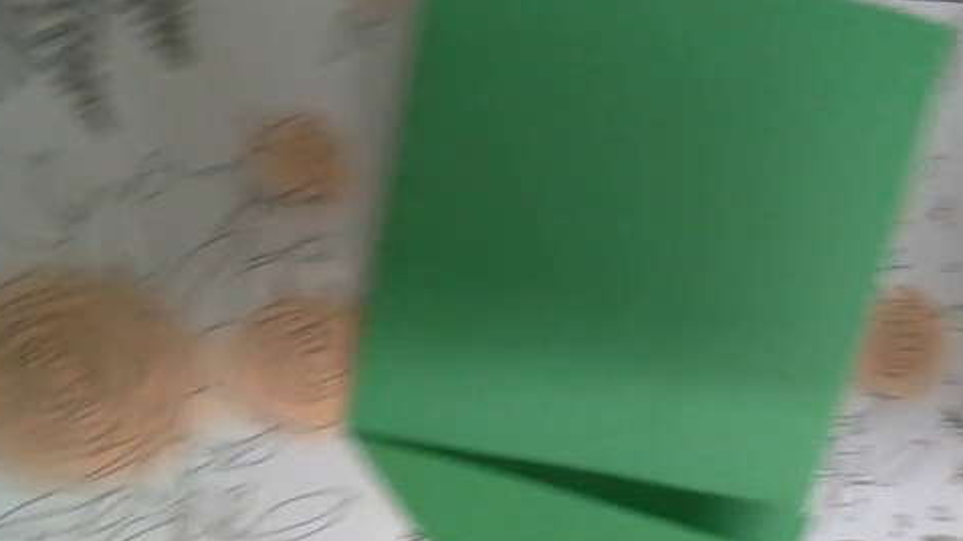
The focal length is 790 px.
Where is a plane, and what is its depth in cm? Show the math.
Pixel: (614, 289)
Opposite edges: (363, 311), (822, 445)
Size in pixels = sqrt((822 - 363)^2 + (445 - 311)^2) = 478 px
Real size: about 9.7 cm
Distance = focal length * real size / size in pixels = 790 * 9.7 / 478 = 16.0 cm
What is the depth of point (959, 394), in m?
0.21
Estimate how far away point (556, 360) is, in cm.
15.8
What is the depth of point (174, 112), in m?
0.15
